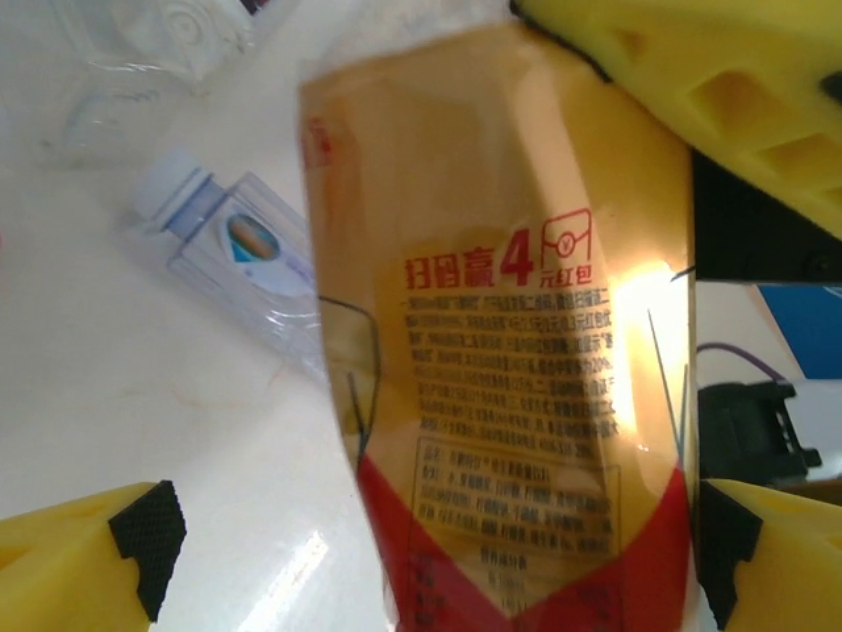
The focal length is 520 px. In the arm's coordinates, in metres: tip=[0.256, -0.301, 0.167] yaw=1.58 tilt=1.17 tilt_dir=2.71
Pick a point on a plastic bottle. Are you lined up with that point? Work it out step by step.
Plastic bottle: pixel (234, 242)
Spot straight below the gripper: (430, 507)
Gap right in the picture ≈ 0.005 m, after correcting for the viewing angle (in raw pixels, the point is left of the landing spot)
Gap up in the picture ≈ 0.149 m
Picture right, in the arm's axes = (cos(yaw), sin(yaw)) = (cos(1.58), sin(1.58)) = (-0.009, 1.000)
Picture up, in the arm's axes = (-sin(yaw), cos(yaw)) = (-1.000, -0.009)
Move = gap right × picture right + gap up × picture up = 0.005 × (-0.009, 1.000) + 0.149 × (-1.000, -0.009) = (-0.149, 0.004) m
New position = tip + move = (0.256, -0.301) + (-0.149, 0.004) = (0.107, -0.297) m
Distance to move = √((-0.149)² + 0.004²) = 0.149 m
Lined up (within 0.02 m)? 0.149 ≥ 0.02, so no
